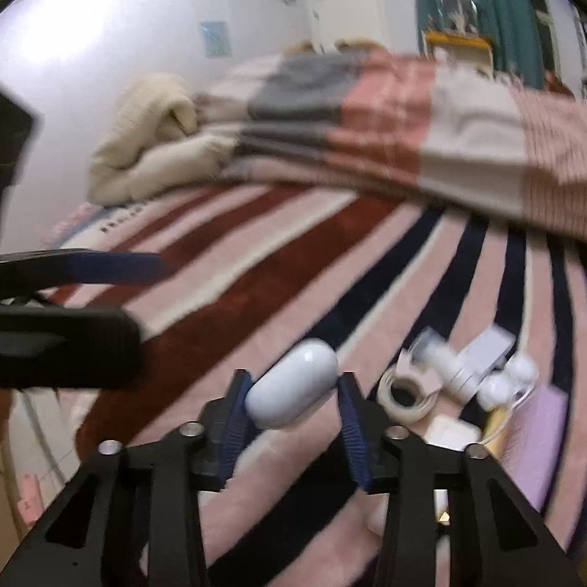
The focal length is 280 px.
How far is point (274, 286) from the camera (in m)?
0.27
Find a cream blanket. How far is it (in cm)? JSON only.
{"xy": [146, 136], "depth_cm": 49.5}
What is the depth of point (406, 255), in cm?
28.5
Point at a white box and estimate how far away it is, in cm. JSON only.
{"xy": [487, 348], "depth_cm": 17.1}
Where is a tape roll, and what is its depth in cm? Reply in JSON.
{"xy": [406, 398], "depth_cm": 17.1}
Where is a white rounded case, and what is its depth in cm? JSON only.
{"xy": [291, 391], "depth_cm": 10.5}
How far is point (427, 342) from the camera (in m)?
0.18
